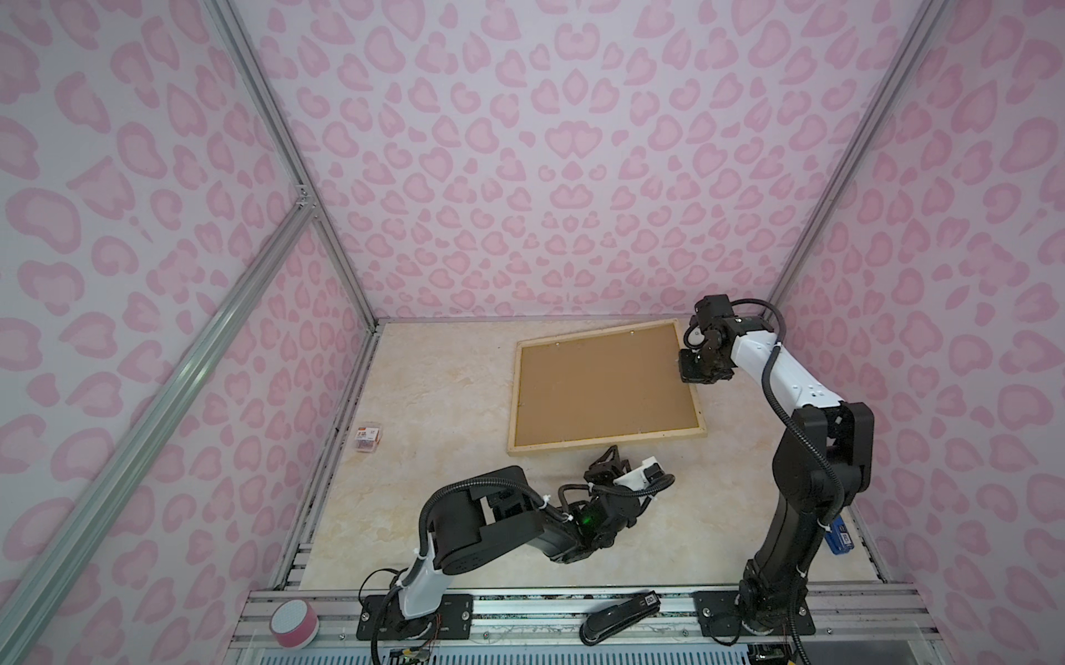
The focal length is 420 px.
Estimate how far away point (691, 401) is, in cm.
91.7
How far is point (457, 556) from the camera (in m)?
0.471
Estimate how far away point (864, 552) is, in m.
0.827
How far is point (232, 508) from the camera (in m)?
0.745
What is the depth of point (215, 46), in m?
0.701
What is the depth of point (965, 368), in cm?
69.4
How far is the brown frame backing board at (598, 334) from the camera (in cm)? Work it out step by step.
Edge pixels: (522, 346), (674, 323)
True size ≈ 40.8 cm
Size in pixels = √((674 - 522)² + (346 - 323)²) = 154 px
Distance from the camera = focal length · true size / size in pixels = 420 · 40.8 / 154 = 111.3 cm
